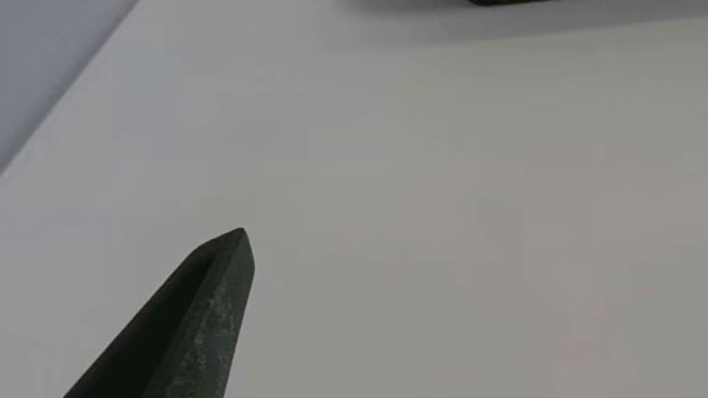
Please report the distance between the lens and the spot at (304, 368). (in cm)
24.2
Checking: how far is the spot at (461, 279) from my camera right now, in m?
0.261
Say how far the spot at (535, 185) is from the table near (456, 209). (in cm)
3.6
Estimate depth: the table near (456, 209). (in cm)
29.6
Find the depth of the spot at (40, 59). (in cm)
46.4
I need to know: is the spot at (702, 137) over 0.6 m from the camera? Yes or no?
No.
